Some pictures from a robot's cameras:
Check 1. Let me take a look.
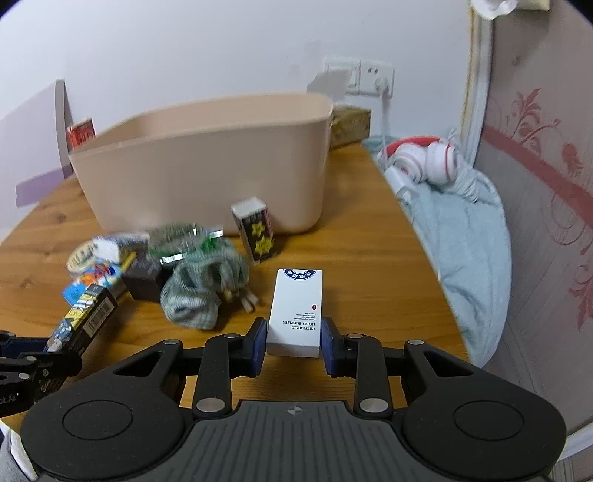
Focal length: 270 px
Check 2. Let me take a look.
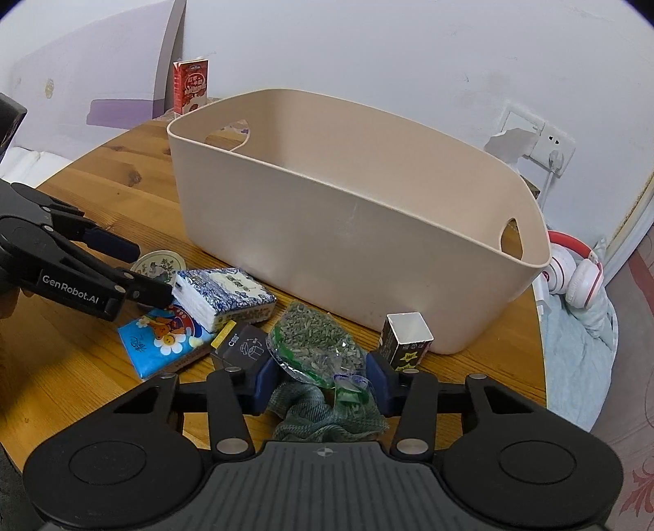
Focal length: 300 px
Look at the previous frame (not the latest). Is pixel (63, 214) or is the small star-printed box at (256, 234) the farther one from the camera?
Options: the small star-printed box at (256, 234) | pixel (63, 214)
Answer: pixel (63, 214)
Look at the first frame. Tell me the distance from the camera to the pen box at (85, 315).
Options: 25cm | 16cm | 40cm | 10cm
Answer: 16cm
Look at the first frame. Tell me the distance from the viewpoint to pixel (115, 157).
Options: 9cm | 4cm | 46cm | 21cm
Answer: 21cm
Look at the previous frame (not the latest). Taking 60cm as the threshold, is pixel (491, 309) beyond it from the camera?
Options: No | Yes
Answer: No
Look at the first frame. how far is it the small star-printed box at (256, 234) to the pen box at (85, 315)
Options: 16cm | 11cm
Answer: 16cm
